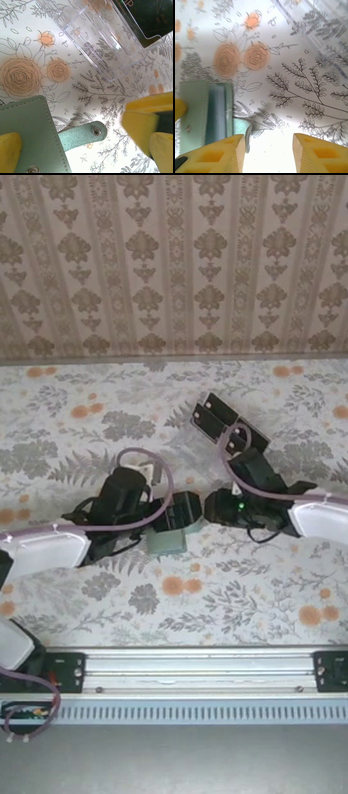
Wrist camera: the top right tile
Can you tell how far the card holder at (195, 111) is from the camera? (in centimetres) approximately 15.0 centimetres
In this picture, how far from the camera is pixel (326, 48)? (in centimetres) approximately 11.2 centimetres
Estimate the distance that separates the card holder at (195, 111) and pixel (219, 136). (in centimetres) approximately 3.7 centimetres
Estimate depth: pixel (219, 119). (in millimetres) approximately 159 millimetres
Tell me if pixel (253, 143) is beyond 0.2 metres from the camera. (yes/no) no
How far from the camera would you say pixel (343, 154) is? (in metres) approximately 0.062 metres
